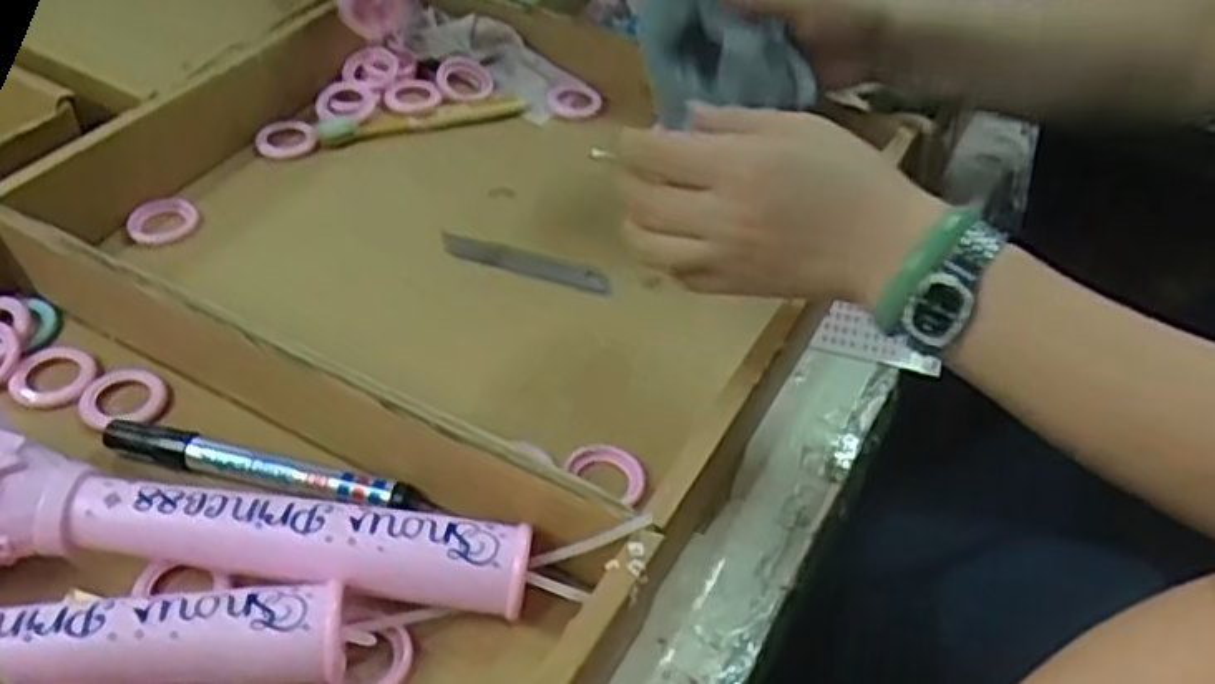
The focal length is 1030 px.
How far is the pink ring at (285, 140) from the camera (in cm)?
63.5
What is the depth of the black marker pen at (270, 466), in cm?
44.7
